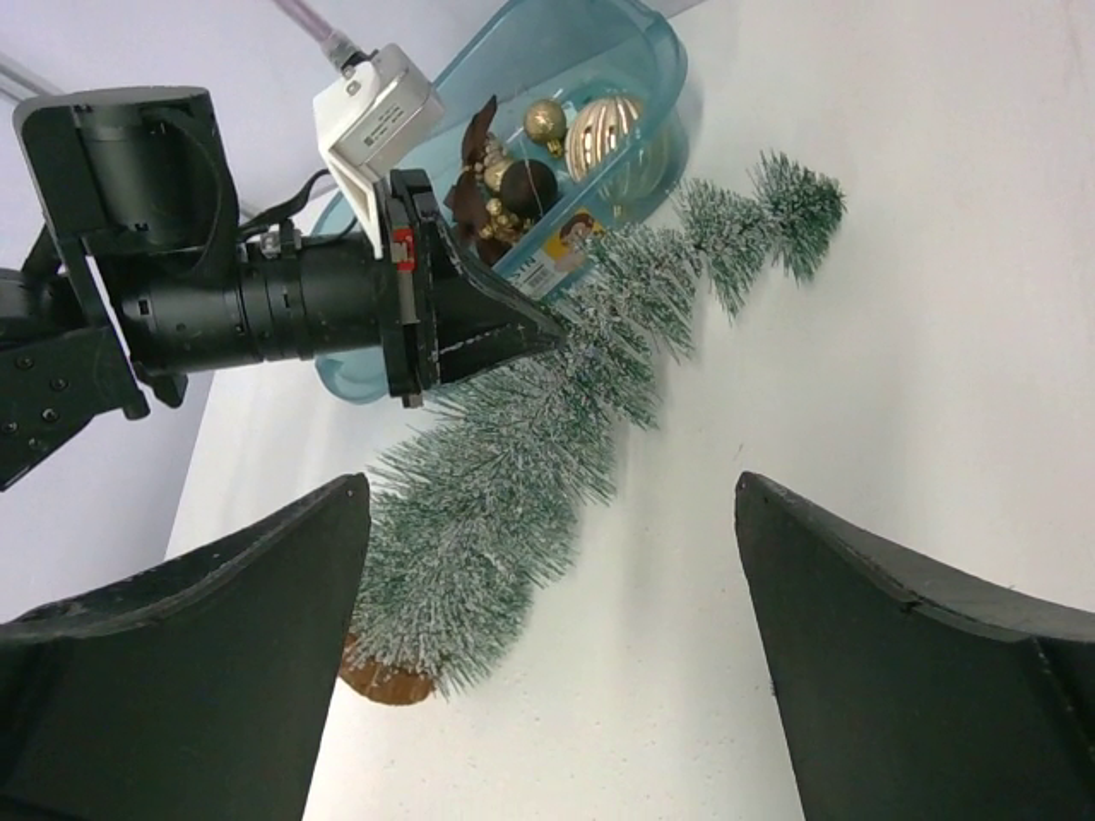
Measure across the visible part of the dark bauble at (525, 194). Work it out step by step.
Physical span ≈ 4.6 cm
Opposite edges: (516, 214), (542, 162)
Apparent span = √((542 − 516)² + (214 − 162)²) = 58 px
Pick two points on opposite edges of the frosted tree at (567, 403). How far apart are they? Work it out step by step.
Physical span ≈ 42.8 cm
Opposite edges: (351, 670), (769, 156)
Apparent span = √((769 − 351)² + (670 − 156)²) = 663 px
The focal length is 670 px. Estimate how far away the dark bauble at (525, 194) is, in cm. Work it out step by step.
Depth = focal length × physical span ÷ apparent span = 670 × 4.6 ÷ 58 = 53.1 cm
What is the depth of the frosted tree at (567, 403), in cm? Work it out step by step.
Depth = focal length × physical span ÷ apparent span = 670 × 42.8 ÷ 663 = 43.3 cm
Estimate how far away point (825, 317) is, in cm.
39.1
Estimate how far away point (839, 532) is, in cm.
10.5
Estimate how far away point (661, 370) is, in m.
0.446
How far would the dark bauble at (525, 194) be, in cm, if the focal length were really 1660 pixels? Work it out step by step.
Depth = focal length × physical span ÷ apparent span = 1660 × 4.6 ÷ 58 = 131.7 cm
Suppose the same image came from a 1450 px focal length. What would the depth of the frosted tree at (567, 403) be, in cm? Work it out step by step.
Depth = focal length × physical span ÷ apparent span = 1450 × 42.8 ÷ 663 = 93.6 cm
